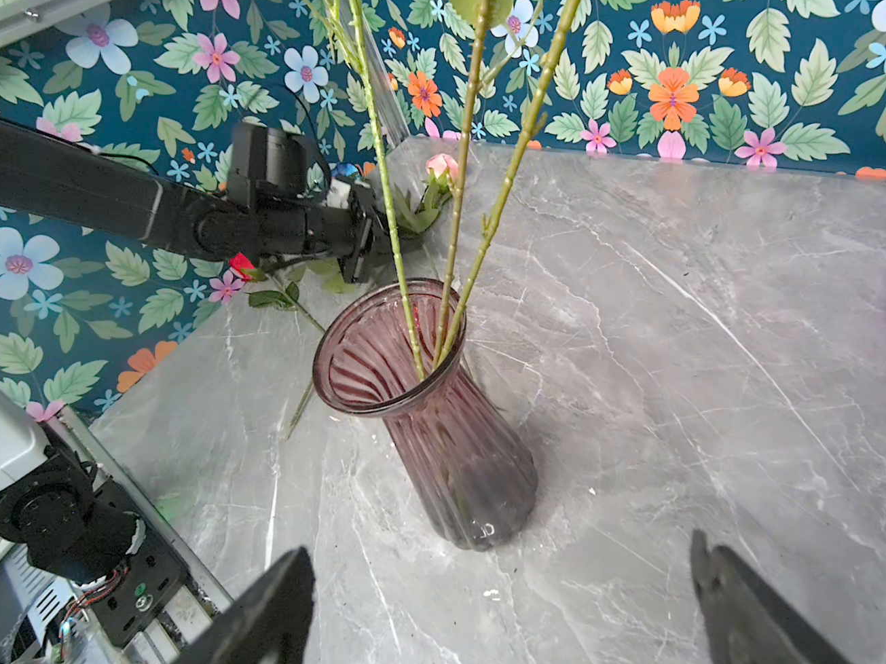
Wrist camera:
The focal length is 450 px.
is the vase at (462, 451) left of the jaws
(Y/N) Y
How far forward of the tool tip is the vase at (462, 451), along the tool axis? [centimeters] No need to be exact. 18cm
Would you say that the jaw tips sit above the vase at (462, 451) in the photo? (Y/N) N
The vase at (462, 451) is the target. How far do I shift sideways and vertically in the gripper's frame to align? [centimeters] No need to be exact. left 2cm, down 13cm
